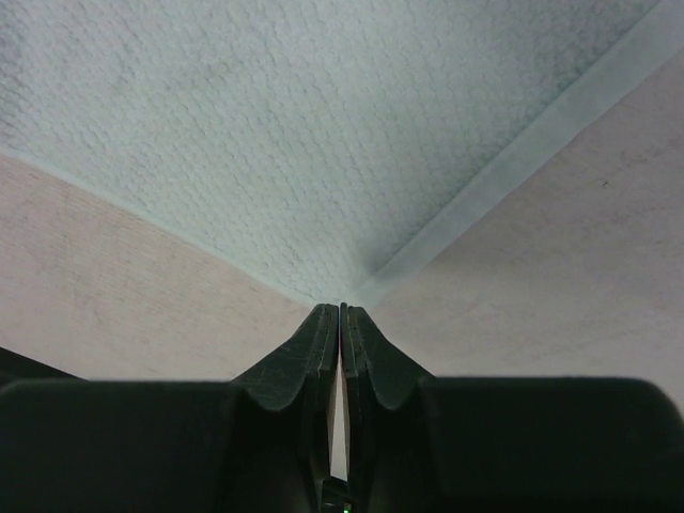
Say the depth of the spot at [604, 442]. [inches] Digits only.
1.1
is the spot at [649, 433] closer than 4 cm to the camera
yep
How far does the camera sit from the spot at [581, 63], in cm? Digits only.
10.7
